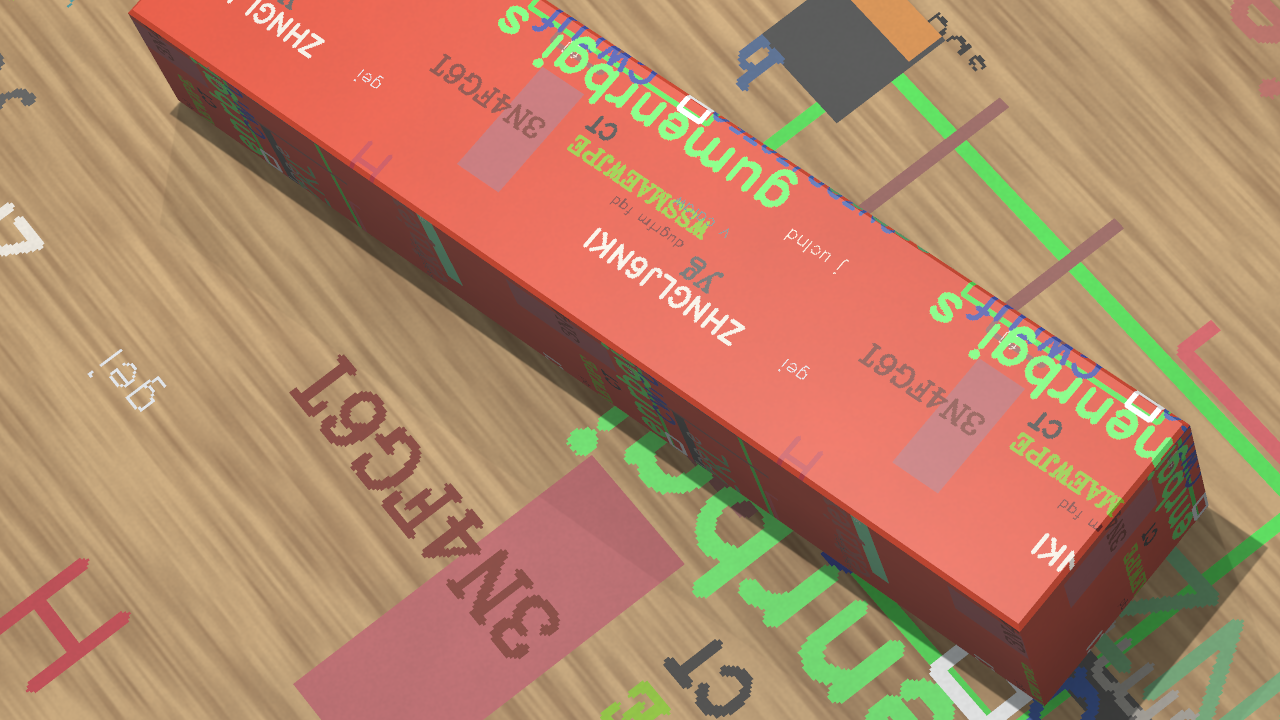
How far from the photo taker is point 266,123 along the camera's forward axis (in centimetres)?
88.8

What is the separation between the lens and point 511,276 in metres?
0.85

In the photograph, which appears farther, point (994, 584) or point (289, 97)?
point (289, 97)

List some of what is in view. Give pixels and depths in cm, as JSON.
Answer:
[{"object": "box", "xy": [717, 303], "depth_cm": 84.5}]

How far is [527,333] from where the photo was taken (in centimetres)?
88.0

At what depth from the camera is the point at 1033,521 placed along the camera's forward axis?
817 millimetres

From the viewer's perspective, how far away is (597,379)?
87.1cm

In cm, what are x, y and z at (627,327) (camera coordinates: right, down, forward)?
(-0.2, -0.5, 84.6)

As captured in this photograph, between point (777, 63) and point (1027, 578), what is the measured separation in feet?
0.43

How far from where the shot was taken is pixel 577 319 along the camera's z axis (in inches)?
33.43

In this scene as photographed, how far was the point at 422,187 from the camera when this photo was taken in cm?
86.6

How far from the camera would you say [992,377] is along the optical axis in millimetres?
829

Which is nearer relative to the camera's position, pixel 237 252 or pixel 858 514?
pixel 858 514

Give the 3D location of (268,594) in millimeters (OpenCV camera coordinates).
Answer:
(-65, 41, 876)

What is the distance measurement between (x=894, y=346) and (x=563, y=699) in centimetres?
8.4

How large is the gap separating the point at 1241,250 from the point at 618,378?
11.0 centimetres

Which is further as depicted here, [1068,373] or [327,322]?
[327,322]

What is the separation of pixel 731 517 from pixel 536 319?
0.05 meters
